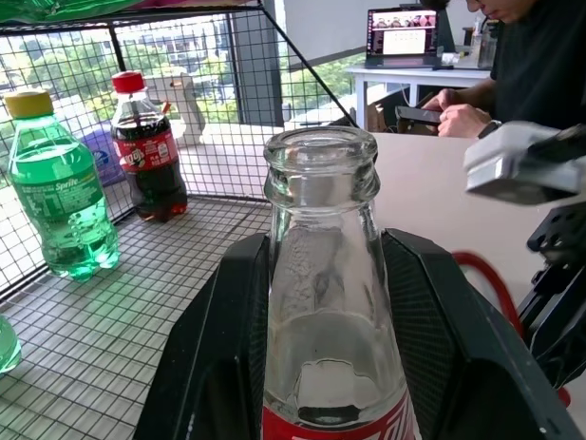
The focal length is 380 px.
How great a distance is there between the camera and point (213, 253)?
35.9 cm

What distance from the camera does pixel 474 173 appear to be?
17.7 cm

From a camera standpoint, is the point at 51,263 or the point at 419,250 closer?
the point at 419,250

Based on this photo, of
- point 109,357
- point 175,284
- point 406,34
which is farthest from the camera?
point 406,34

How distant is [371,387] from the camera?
0.331 feet

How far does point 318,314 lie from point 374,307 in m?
0.015

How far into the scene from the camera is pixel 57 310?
0.981ft

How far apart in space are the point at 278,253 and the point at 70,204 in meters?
0.261

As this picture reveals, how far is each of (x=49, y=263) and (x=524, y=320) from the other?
1.161ft

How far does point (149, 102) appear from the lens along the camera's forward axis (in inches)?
14.98

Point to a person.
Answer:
(520, 56)

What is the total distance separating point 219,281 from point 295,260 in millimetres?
24

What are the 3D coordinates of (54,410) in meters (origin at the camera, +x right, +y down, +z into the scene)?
(-0.144, 0.115, 0.224)

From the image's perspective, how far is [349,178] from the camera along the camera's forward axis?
0.090 metres

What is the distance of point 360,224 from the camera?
94mm

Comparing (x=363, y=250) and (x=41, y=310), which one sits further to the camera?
(x=41, y=310)

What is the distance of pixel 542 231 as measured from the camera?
0.606 ft

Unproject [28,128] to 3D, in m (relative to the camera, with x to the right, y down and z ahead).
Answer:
(-0.200, -0.069, 0.280)
